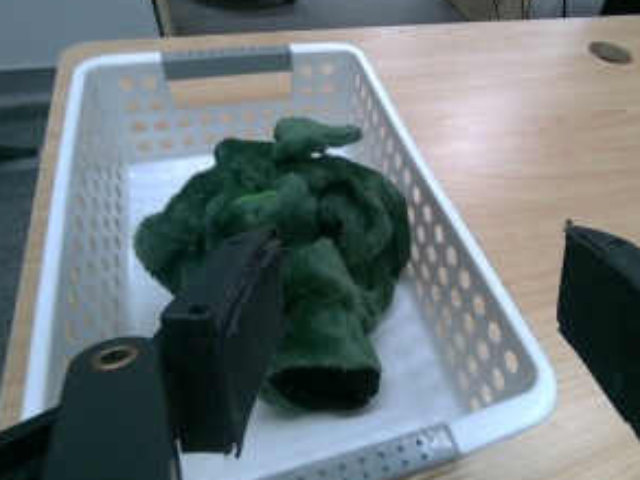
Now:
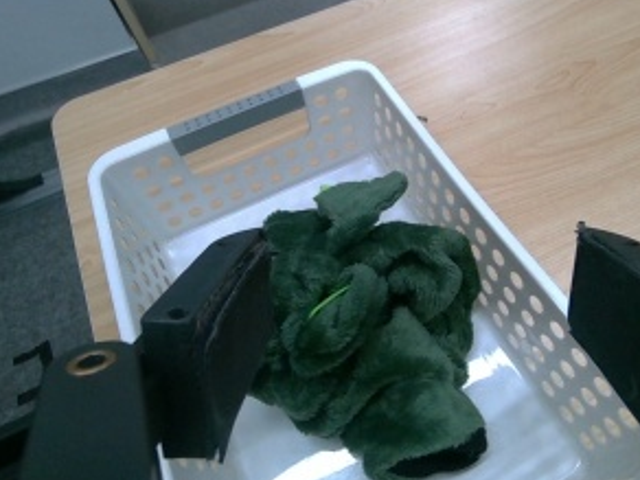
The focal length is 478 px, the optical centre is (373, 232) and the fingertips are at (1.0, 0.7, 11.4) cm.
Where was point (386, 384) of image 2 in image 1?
[294, 297]
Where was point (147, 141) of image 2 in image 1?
[140, 56]
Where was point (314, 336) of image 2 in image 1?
[233, 215]
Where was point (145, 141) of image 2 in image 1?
[138, 56]
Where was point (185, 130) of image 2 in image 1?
[177, 57]
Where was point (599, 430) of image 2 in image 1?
[487, 388]
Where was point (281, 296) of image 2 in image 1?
[215, 183]
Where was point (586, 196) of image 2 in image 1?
[531, 216]
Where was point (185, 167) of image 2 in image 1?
[168, 94]
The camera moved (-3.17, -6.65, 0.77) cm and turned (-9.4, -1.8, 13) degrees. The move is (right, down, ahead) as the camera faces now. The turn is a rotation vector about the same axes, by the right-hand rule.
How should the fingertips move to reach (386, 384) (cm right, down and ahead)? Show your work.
In image 1: (294, 297)
Lens distortion: small
Corrected for the turn = (294, 297) rotated by (9.4, 1.8, -13) degrees = (318, 233)
Parallax in y = 233 - 384 = -151 px
Pixels from centre = 233 - 232 = 1 px
Depth = (focal length · move down - pixels from centre · move ahead) / parallax = (478 · (-6.65) - 1 · 0.77) / (-151) = (-3178.7 - 0.77) / (-151) = -3179.47 / (-151) = 21.1 cm
Right of the camera = (x - centre x) · depth / focal length = (386 - 373) · 21.1 / 478 = 0.6 cm
Down from the camera = (y - centre y) · depth / focal length = (384 - 232) · 21.1 / 478 = 6.7 cm
Offset = (right, down, depth) - fingertips = (0.6, 6.7, 21.1) - (1.0, 0.7, 11.4) = (-0.4, 6.0, 9.7) cm
Between the fingers? no
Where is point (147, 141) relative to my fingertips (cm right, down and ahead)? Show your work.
In image 1: (140, 56)
Lens distortion: small
Corrected for the turn = (140, 56) rotated by (9.4, 1.8, -13) degrees = (99, 25)
Parallax in y = 25 - 141 = -116 px
Pixels from centre = 25 - 232 = -207 px
Depth = (focal length · move down - pixels from centre · move ahead) / parallax = (478 · (-6.65) - (-207) · 0.77) / (-116) = (-3178.7 - (-159.39)) / (-116) = -3019.31 / (-116) = 26.0 cm
Right of the camera = (x - centre x) · depth / focal length = (147 - 373) · 26.0 / 478 = -12.3 cm
Down from the camera = (y - centre y) · depth / focal length = (141 - 232) · 26.0 / 478 = -4.9 cm
Offset = (right, down, depth) - fingertips = (-12.3, -4.9, 26.0) - (1.0, 0.7, 11.4) = (-13.3, -5.6, 14.6) cm
Between the fingers? no
